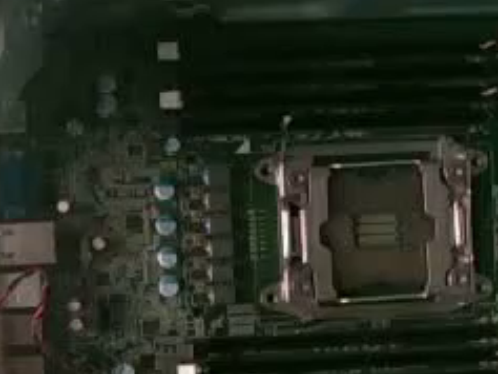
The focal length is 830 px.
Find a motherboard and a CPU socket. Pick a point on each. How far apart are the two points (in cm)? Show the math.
Motherboard: pixel (337, 284), depth ≈ 36.1 cm
CPU socket: pixel (375, 215), depth ≈ 36.1 cm
Gap in the image plane ≈ 3.4 cm
Depth gap = 36.1 − 36.1 = 0.0 cm
Distance = √(gap in the image plane² + depth gap²) = √(3.4² + 0.0²) = 3.4 cm
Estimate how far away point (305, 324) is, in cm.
36.2
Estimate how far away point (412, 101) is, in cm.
36.1
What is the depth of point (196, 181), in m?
0.36
